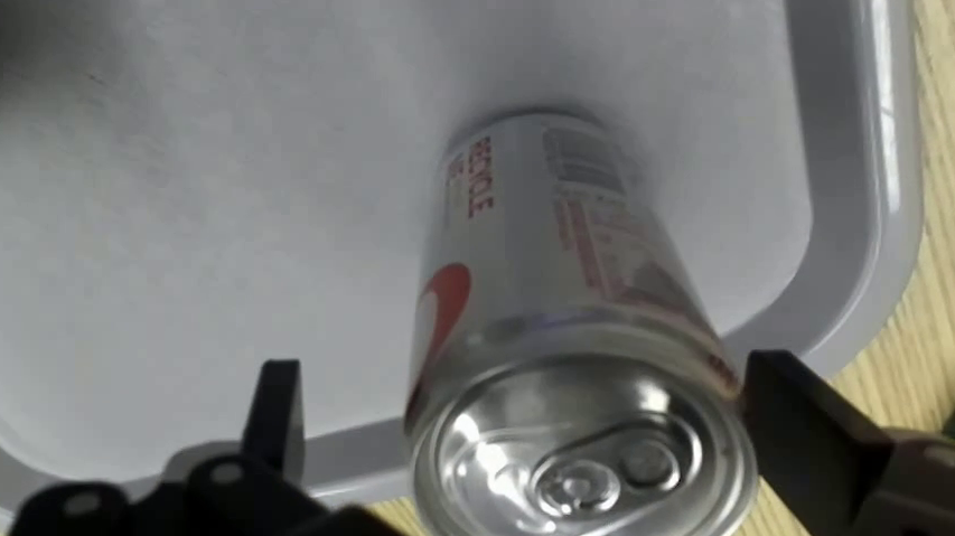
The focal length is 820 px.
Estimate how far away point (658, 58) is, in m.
0.197
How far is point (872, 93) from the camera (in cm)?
18.3
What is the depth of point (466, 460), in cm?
13.6
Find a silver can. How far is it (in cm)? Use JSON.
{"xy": [582, 453], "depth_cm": 13.1}
